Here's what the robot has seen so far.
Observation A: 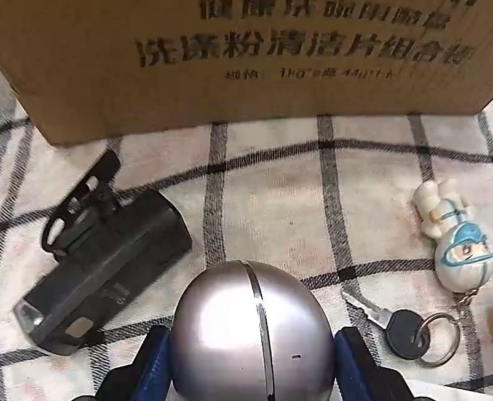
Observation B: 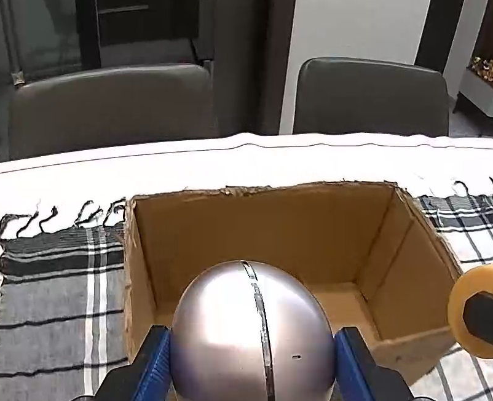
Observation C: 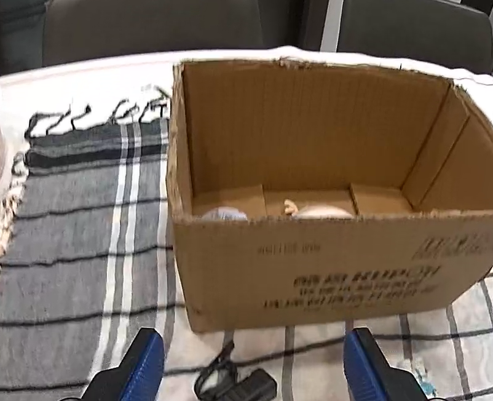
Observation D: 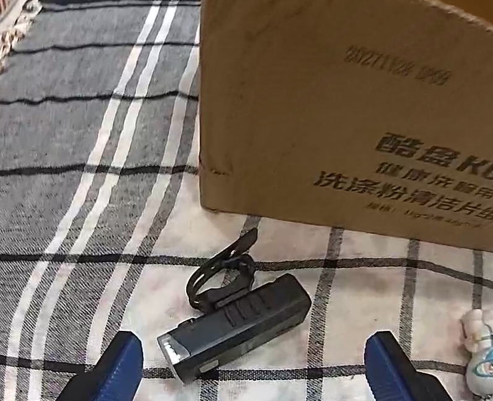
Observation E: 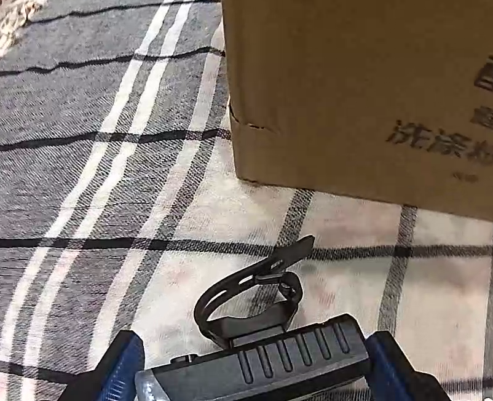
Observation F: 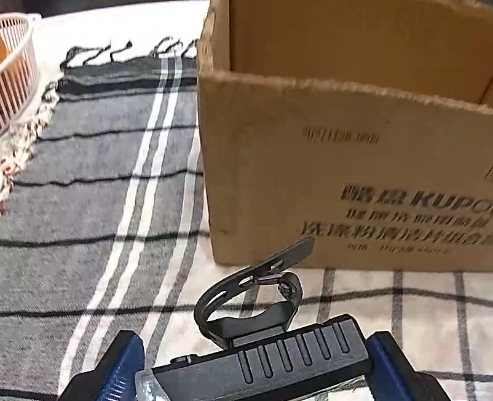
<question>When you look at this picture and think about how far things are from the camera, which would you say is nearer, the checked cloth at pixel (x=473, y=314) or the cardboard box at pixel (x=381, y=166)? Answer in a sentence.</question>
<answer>The cardboard box is in front.</answer>
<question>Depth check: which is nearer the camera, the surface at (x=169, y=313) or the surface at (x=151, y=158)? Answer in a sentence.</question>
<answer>The closer one is the surface at (x=169, y=313).</answer>
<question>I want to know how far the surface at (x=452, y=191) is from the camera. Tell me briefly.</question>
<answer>Somewhere near 173mm.</answer>
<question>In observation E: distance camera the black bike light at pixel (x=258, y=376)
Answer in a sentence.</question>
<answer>The camera is 99mm from the black bike light at pixel (x=258, y=376).</answer>
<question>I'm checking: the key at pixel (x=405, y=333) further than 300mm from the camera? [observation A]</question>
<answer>no</answer>
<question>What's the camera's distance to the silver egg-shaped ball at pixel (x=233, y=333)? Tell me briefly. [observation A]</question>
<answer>Roughly 98mm from the viewpoint.</answer>
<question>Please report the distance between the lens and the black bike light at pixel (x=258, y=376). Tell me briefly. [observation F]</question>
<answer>Depth: 99mm.</answer>
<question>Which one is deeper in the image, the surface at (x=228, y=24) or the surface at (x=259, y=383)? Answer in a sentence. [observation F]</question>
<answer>The farther one is the surface at (x=228, y=24).</answer>
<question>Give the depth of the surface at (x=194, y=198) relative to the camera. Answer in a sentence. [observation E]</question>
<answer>It's 165mm away.</answer>
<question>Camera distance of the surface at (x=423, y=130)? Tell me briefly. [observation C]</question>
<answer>Somewhere near 324mm.</answer>
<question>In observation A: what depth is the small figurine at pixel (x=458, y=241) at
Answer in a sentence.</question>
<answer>The depth is 137mm.</answer>
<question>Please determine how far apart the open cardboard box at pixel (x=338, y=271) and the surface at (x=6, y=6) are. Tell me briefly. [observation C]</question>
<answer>Around 1703mm.</answer>
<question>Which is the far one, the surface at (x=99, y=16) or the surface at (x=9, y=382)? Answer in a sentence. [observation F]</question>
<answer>The surface at (x=99, y=16) is farther.</answer>
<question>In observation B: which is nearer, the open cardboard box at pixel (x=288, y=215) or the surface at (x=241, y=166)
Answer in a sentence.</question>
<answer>The open cardboard box at pixel (x=288, y=215) is closest.</answer>
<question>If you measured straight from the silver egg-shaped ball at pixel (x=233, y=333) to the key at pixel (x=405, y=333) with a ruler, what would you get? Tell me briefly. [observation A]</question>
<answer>Roughly 82mm.</answer>
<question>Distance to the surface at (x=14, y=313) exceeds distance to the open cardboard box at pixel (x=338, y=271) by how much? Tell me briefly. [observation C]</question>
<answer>64mm behind.</answer>
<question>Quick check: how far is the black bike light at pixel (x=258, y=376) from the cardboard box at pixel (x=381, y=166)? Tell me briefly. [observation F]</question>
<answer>Straight line: 109mm.</answer>
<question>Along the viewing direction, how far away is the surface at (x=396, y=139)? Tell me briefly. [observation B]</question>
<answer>Depth: 687mm.</answer>
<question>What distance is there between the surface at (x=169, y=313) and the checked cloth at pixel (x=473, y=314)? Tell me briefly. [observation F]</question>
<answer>approx 216mm</answer>
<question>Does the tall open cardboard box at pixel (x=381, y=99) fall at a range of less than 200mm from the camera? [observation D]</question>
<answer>yes</answer>
